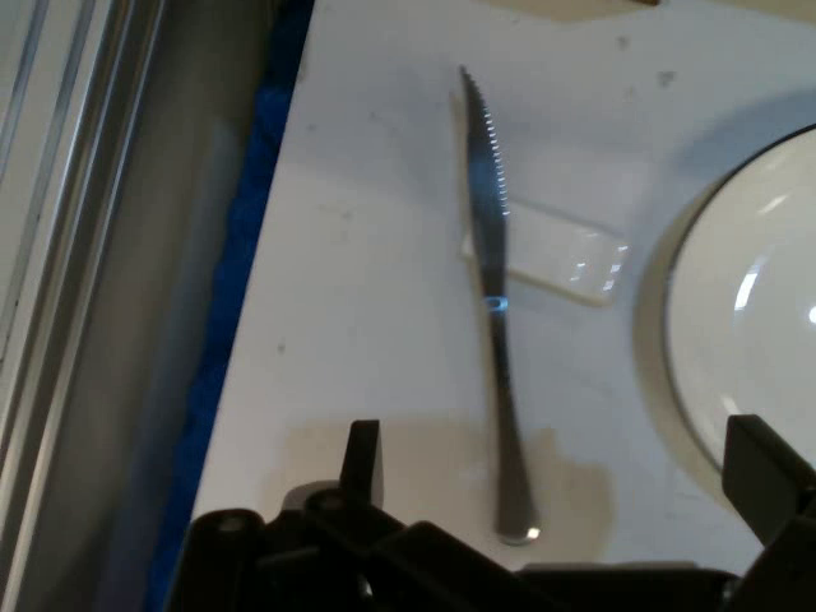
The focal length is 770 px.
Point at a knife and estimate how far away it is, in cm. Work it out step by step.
Position in the image: (495, 292)
Opposite edges: (481, 94), (518, 543)
Span in the image = sqrt((518 - 481)**2 + (543 - 94)**2) = 451 px
Physical span ~ 21.7 cm
Distance = focal length * physical span / span in the image = 770 * 21.7 / 451 = 37.0 cm
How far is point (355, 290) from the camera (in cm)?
39.1
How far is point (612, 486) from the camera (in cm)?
35.5
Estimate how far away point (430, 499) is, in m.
0.373
